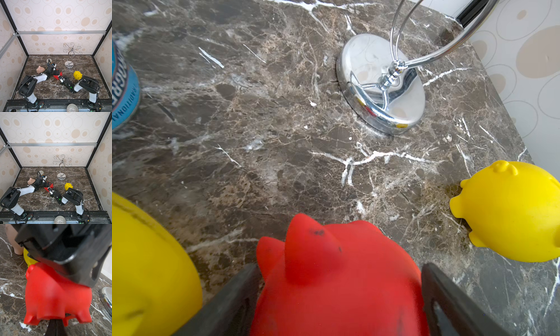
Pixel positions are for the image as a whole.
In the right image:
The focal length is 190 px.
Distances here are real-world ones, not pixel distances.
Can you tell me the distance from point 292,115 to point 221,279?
148mm

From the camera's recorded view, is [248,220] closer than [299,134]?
Yes

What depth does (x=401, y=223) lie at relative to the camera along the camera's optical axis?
0.724 feet

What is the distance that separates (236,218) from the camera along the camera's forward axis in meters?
0.15

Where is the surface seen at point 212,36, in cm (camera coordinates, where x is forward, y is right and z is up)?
(18.8, -12.3, 12.3)

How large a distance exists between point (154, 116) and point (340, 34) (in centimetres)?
24.6

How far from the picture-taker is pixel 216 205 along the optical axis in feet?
0.48

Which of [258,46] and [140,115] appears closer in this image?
[140,115]

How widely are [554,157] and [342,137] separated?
61.0 centimetres

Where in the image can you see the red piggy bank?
[339, 285]

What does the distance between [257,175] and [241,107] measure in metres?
0.06

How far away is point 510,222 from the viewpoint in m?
0.20

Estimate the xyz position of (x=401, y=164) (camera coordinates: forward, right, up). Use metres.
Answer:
(0.250, 0.087, 0.005)

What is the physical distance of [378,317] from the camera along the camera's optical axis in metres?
0.08

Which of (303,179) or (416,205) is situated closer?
(303,179)

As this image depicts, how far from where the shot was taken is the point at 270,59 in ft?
0.69

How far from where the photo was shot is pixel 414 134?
28.3 centimetres

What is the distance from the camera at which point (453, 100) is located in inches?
14.51
